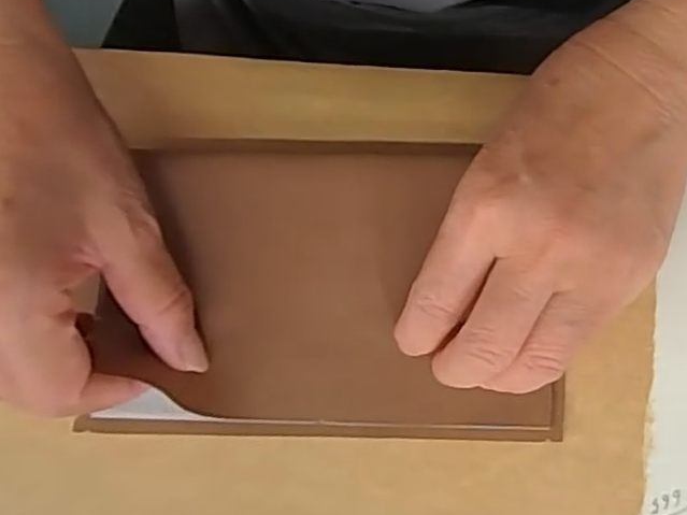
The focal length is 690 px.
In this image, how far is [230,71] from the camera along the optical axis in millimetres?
327

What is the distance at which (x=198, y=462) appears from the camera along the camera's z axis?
0.299 metres

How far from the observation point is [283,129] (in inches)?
12.37

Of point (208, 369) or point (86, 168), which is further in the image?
point (208, 369)

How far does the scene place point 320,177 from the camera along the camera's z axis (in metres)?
0.289

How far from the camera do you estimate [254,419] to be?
294mm

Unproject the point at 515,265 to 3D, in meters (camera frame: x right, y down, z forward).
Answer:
(0.056, 0.002, 0.216)

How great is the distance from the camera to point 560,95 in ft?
0.716

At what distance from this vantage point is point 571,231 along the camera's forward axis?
0.670 ft

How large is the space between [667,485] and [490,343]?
0.100 m

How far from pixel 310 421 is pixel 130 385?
6.6cm

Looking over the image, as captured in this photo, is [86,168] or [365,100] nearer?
[86,168]

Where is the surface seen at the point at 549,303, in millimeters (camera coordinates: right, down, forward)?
(68, 15, 218)

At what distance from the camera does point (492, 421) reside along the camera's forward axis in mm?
273

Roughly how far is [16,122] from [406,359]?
0.159m

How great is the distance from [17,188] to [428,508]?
182 millimetres

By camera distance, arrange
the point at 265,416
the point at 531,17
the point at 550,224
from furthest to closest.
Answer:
the point at 531,17
the point at 265,416
the point at 550,224

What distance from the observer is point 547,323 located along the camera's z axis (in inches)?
8.65

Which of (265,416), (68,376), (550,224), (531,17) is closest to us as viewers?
(550,224)

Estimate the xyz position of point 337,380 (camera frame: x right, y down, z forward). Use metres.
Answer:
(0.001, 0.047, 0.288)

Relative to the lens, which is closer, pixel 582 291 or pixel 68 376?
pixel 582 291

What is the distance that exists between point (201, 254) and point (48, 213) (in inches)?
2.28

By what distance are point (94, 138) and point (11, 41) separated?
0.145 ft
